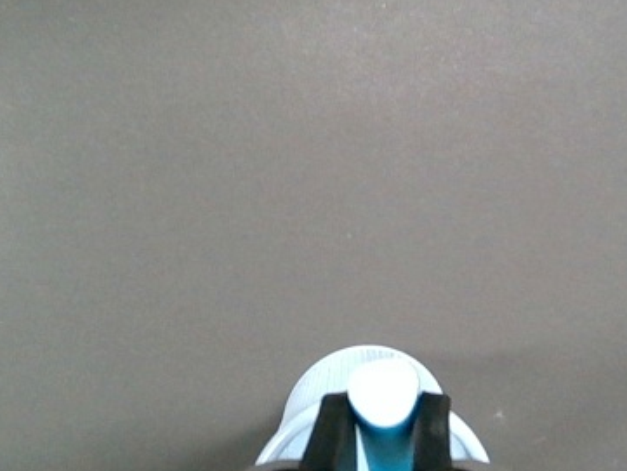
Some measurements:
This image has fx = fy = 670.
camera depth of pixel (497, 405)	33.1 centimeters
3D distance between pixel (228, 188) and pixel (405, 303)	10.2 centimeters
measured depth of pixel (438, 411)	15.1 centimeters
